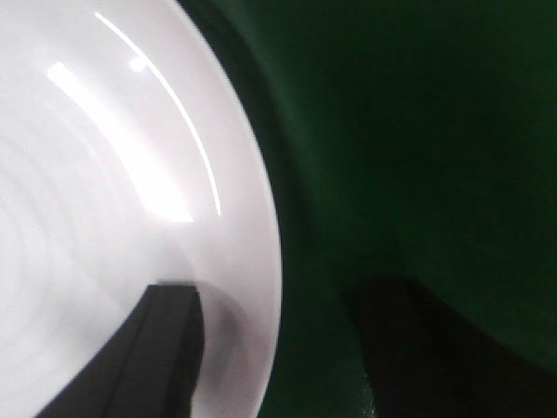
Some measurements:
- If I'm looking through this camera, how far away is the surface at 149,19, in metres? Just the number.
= 0.101
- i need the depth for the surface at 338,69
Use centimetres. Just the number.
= 10.8
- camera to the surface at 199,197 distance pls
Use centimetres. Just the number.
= 11.5
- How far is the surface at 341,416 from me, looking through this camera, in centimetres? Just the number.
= 12.9
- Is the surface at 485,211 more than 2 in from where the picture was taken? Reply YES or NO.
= YES
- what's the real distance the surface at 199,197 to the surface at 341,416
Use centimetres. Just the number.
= 7.2
